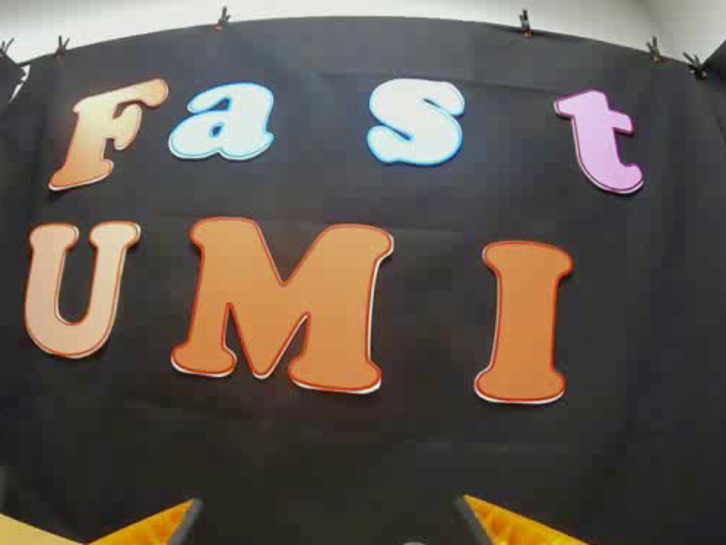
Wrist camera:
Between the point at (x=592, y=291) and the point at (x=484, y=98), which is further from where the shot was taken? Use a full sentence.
Comparing the point at (x=484, y=98) with the point at (x=592, y=291), the object at greater depth is the point at (x=484, y=98).
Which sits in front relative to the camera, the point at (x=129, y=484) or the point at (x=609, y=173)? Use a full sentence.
In this photo, of the point at (x=129, y=484) and the point at (x=609, y=173), the one closer to the camera is the point at (x=129, y=484).
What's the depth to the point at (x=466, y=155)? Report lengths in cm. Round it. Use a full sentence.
The distance between the lens and the point at (x=466, y=155) is 85 cm.
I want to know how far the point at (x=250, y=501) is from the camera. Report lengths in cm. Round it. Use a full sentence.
Relative to the camera, the point at (x=250, y=501) sits at a depth of 68 cm.
